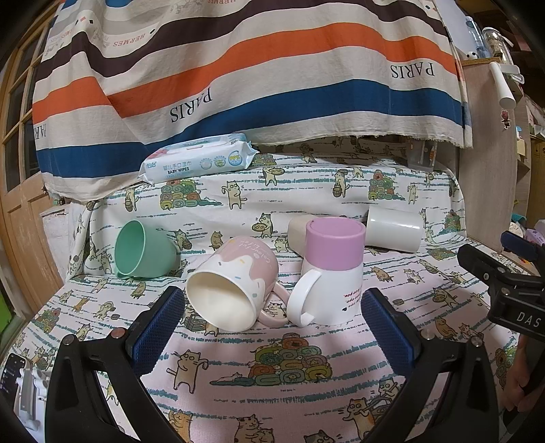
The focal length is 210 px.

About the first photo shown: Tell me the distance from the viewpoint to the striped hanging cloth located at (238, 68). About 325 mm
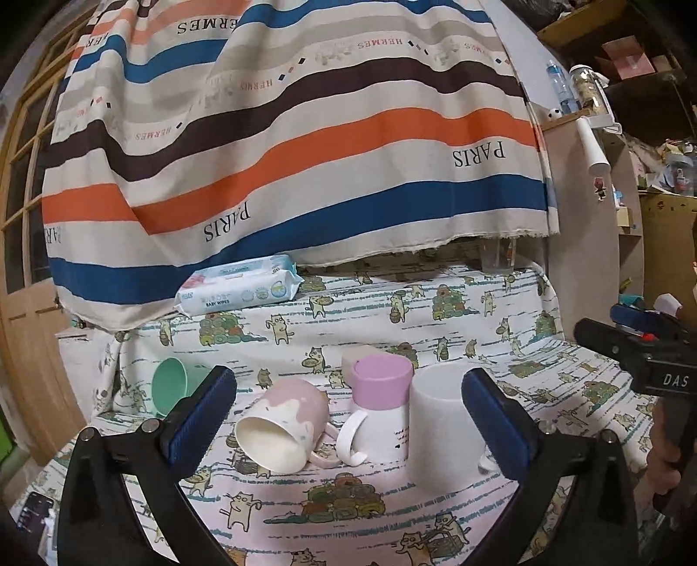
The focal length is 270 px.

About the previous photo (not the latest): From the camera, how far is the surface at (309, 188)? About 369 mm
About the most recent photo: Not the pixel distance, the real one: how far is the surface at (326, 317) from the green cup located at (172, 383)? About 276 mm
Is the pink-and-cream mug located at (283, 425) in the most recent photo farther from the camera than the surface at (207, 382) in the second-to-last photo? Yes
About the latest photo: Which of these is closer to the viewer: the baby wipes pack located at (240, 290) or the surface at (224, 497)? The surface at (224, 497)
